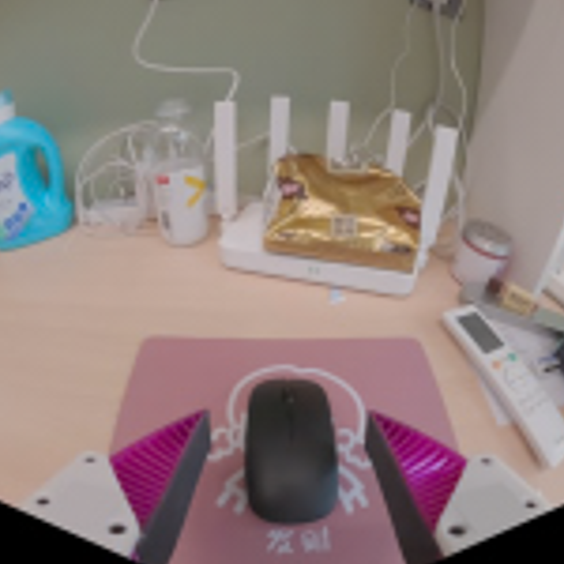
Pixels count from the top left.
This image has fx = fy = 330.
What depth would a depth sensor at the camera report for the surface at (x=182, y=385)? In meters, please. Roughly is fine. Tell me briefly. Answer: Estimated at 0.25m.
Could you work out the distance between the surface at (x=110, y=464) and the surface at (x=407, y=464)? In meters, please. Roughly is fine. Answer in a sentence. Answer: It comes to 0.11m.
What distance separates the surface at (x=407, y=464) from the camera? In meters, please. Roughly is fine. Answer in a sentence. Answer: It's about 0.10m away.
